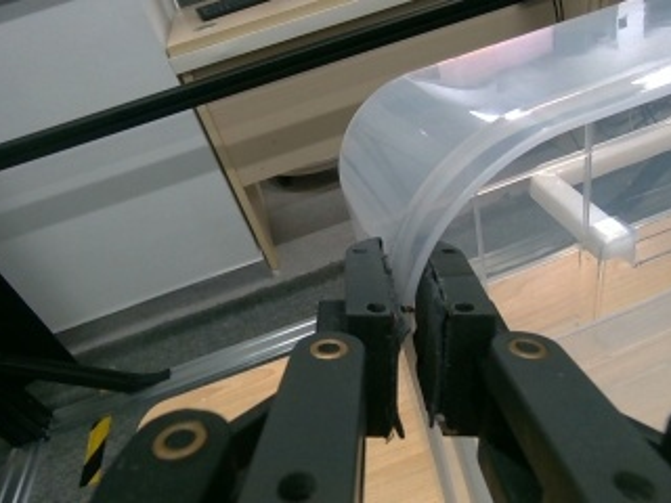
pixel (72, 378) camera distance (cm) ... 117
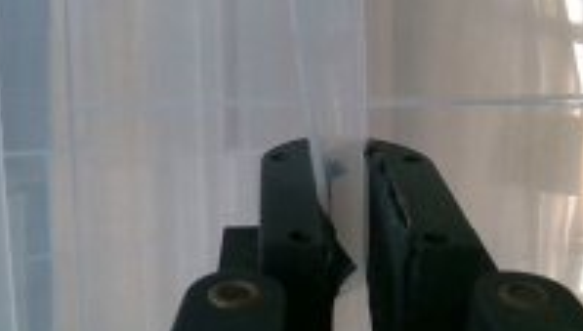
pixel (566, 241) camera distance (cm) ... 26
